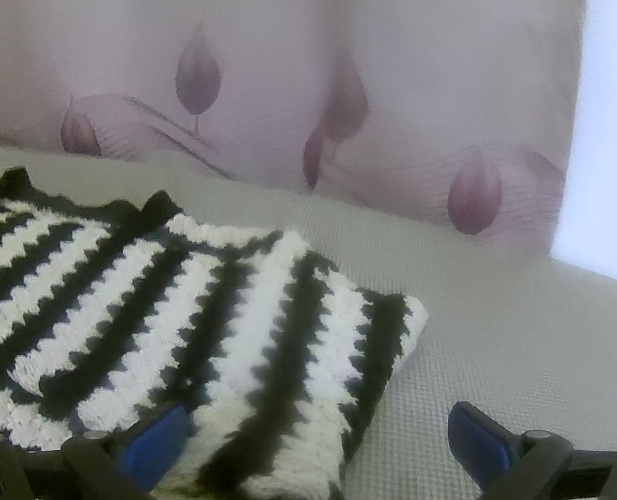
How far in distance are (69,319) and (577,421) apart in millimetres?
264

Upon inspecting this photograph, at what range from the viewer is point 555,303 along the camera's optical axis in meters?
0.341

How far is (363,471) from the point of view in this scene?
168 millimetres

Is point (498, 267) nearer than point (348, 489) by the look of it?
No

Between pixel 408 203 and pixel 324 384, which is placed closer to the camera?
pixel 324 384

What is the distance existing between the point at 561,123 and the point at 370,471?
1.231 feet

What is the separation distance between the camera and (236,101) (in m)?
0.446

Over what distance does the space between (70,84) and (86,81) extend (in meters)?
0.021

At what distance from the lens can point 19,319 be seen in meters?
0.186

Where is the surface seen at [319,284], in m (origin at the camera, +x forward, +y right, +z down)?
(0.257, 0.006, 0.019)

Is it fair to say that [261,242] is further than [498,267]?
No

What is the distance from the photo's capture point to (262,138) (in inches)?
17.99

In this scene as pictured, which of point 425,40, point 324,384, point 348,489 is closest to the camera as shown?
point 348,489

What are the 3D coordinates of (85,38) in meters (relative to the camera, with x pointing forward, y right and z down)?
(0.426, -0.236, -0.231)

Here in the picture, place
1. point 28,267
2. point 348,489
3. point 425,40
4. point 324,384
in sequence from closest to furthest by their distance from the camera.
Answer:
point 348,489, point 324,384, point 28,267, point 425,40

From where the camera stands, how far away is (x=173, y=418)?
111mm

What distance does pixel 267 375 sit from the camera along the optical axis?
18.2 centimetres

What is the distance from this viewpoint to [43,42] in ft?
1.384

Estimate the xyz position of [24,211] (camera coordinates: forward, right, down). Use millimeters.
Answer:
(307, -212, -34)

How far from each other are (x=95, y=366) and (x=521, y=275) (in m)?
0.342

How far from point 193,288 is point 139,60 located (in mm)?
319

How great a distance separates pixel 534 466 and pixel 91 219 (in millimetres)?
321

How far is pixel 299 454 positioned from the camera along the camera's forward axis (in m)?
0.139
